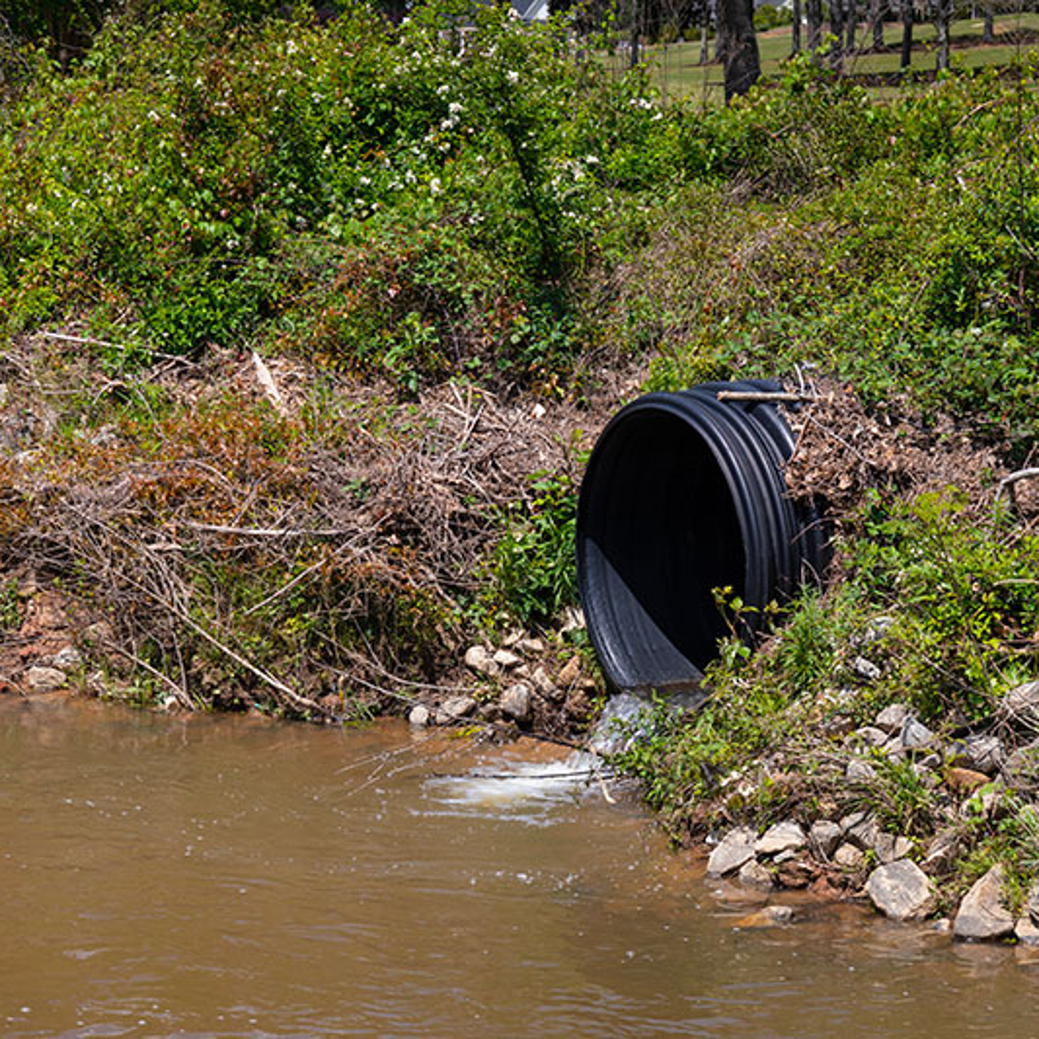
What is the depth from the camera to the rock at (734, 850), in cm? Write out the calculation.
Edges: (706, 871), (757, 833)
Real size parallel to the image plane ≈ 29.1 cm
Apparent size = √((757 - 706)² + (871 - 833)²) = 64 px
Focal length ≈ 3330 px
Distance = focal length × real size / apparent size = 3330 × 29.1 / 64 = 1514.1 cm
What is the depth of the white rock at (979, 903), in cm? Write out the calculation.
Edges: (994, 864), (994, 940)
Real size parallel to the image plane ≈ 30.5 cm
Apparent size = 940 - 864 = 76 px
Distance = focal length × real size / apparent size = 3330 × 30.5 / 76 = 1336.4 cm
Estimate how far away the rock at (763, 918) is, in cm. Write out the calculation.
Edges: (734, 922), (795, 915)
Real size parallel to the image plane ≈ 25.7 cm
Apparent size = √((795 - 734)² + (922 - 915)²) = 61 px
Distance = focal length × real size / apparent size = 3330 × 25.7 / 61 = 1403.0 cm
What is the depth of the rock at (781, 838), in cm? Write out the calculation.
Edges: (754, 846), (807, 836)
Real size parallel to the image plane ≈ 24.3 cm
Apparent size = √((807 - 754)² + (846 - 836)²) = 54 px
Distance = focal length × real size / apparent size = 3330 × 24.3 / 54 = 1498.5 cm
